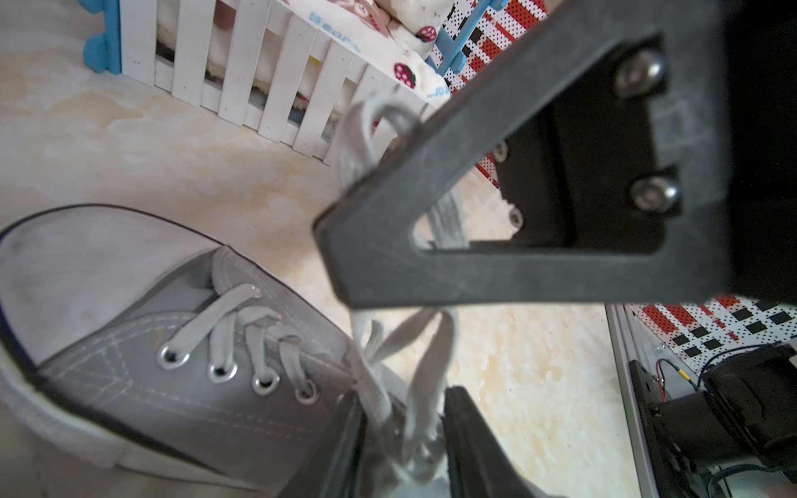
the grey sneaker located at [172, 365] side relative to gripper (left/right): left
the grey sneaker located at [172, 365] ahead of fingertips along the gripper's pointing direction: 0.006 m
